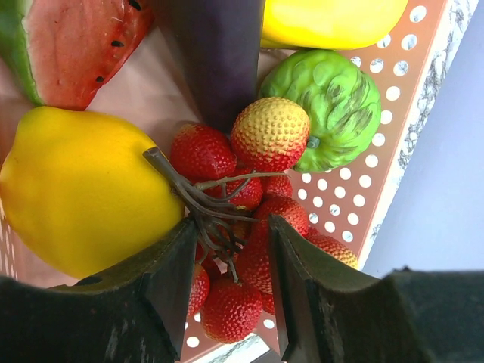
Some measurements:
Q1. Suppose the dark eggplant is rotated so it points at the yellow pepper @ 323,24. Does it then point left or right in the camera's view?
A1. right

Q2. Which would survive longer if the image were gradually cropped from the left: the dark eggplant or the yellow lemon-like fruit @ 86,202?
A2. the dark eggplant

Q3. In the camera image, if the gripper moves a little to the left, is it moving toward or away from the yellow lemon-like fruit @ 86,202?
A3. toward

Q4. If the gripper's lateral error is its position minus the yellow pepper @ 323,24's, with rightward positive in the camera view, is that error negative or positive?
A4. negative

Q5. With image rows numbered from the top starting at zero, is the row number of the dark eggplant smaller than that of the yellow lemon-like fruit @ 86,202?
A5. yes

